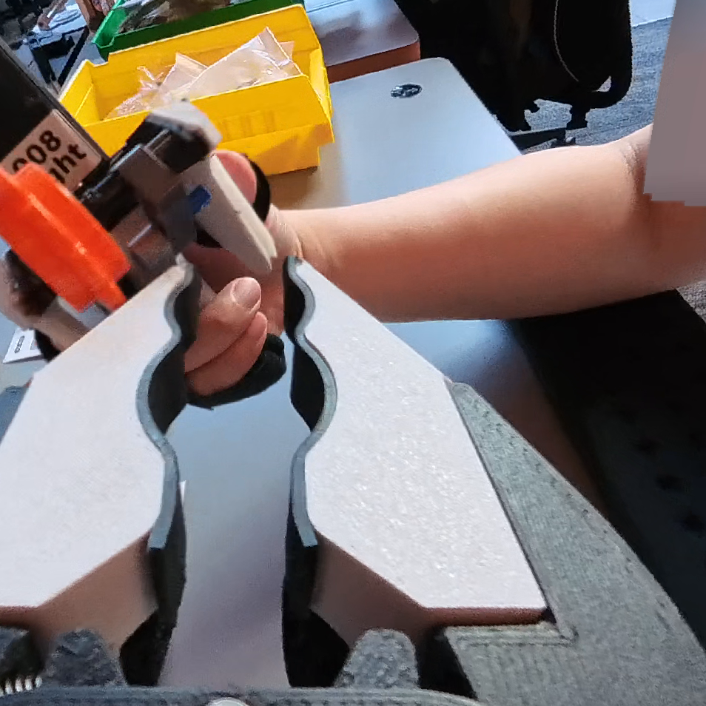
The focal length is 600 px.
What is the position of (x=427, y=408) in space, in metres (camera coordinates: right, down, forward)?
(0.010, 0.008, 0.094)

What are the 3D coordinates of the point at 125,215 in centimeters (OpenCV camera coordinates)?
(-5.2, -3.1, 12.5)

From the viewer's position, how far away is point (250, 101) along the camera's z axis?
1.800 ft

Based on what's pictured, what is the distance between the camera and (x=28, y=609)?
6.0 centimetres

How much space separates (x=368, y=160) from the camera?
0.61 metres

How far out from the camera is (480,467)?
8.5 cm

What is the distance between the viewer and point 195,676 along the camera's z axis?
29.9cm

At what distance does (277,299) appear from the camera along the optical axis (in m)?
0.27

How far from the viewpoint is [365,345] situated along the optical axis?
106 mm

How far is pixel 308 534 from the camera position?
0.239 ft

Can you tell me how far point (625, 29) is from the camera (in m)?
1.17
